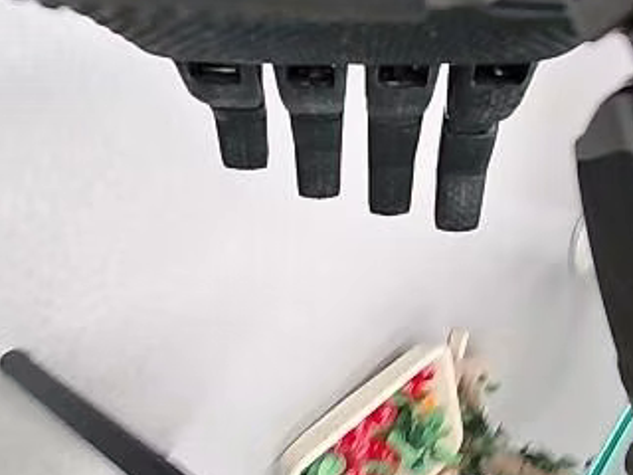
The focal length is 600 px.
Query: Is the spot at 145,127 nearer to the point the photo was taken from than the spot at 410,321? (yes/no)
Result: Yes
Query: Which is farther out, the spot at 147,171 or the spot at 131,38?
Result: spot at 147,171
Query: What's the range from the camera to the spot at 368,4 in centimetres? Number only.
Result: 6.5
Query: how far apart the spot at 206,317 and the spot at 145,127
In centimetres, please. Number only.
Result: 27.1
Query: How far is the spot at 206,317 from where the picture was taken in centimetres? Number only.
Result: 82.9
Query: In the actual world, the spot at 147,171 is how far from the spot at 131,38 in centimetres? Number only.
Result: 66.8
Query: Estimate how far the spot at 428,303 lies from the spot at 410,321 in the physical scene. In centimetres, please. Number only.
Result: 6.0
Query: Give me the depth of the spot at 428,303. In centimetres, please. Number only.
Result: 122.1
